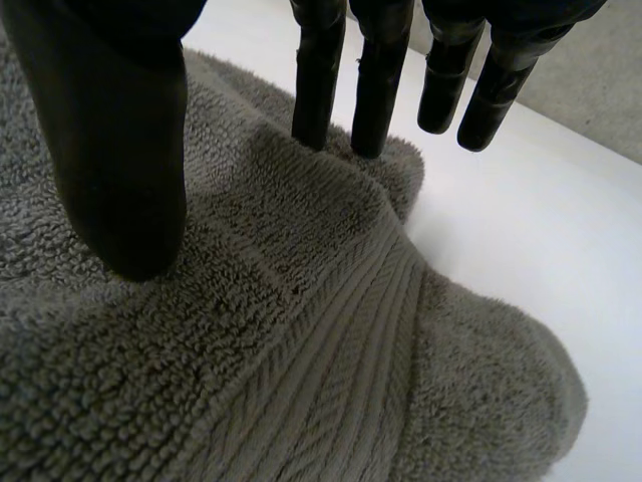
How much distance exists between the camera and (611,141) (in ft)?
1.750

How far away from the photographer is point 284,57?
19.12 inches

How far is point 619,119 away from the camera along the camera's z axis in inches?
20.42

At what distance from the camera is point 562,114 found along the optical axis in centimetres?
54.8

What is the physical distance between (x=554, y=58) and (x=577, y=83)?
46mm

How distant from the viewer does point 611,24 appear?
48.1 cm

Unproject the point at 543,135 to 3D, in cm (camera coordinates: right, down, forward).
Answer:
(29.2, -13.3, 50.7)

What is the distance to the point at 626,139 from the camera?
20.63 inches

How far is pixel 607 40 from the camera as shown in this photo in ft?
1.603

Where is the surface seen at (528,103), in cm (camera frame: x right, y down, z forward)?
(30.3, -19.2, 56.4)

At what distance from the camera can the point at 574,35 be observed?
0.503 meters

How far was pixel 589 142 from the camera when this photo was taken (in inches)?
20.55

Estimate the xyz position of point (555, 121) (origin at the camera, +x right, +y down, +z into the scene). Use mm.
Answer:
(337, -166, 556)
